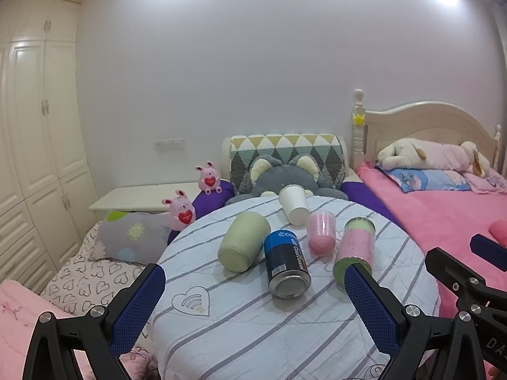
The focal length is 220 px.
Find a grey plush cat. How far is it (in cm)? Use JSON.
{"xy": [270, 175], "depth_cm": 108.9}
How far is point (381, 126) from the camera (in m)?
1.161
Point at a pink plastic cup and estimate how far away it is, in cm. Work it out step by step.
Pixel: (321, 222)
Endpoints: (320, 210), (320, 256)
Apparent size = 256 - 210 = 46 px
Physical size ≈ 9.1 cm
Distance = focal length × physical size / apparent size = 220 × 9.1 / 46 = 43.5 cm
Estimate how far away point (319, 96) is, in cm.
117.8
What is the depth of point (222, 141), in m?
1.389
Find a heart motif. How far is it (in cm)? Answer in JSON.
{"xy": [194, 302], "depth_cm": 31.1}
